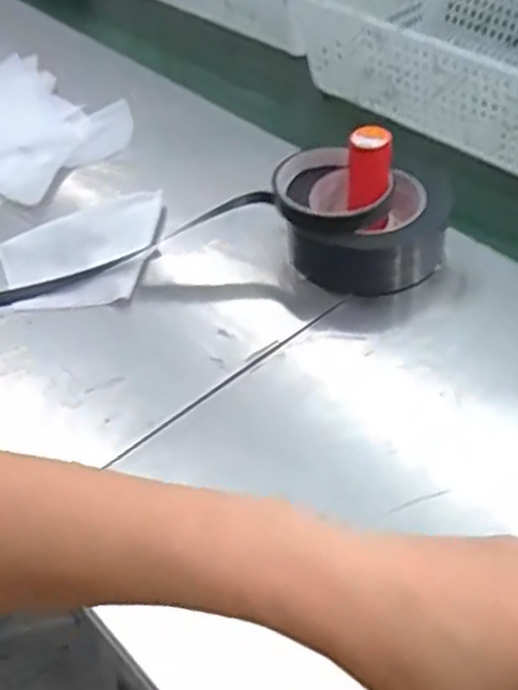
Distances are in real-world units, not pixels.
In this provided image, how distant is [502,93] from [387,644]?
584 millimetres

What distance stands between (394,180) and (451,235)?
0.064m

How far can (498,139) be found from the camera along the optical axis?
0.737 meters

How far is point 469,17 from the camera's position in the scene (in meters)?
0.967

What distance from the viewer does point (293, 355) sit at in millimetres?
551

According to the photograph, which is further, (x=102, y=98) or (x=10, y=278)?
(x=102, y=98)

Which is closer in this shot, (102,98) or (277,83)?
(102,98)

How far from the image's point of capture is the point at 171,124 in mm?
783

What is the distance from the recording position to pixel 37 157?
2.431 feet

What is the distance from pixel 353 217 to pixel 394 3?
20.27 inches

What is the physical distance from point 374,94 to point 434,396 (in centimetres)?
42.7

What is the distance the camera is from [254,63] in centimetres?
100.0

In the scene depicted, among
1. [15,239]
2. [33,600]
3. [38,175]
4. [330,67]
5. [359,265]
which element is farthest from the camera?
[330,67]

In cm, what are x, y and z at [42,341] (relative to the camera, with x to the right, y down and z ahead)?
(-16.0, -0.2, 58.3)

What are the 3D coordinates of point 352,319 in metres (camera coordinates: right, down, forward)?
(0.069, -0.019, 0.574)

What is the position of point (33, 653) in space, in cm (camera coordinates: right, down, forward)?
(-30.5, 41.9, 105.3)

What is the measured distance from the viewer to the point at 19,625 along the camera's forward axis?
42.94 inches

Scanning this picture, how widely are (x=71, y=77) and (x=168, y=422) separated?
0.500 meters

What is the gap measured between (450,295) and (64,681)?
732 mm

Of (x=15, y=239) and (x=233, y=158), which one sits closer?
(x=15, y=239)

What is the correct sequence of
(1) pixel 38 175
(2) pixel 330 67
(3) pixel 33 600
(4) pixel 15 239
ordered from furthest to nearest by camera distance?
(2) pixel 330 67, (1) pixel 38 175, (4) pixel 15 239, (3) pixel 33 600

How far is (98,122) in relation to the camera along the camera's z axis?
2.607 feet

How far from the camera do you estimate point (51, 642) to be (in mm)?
1054
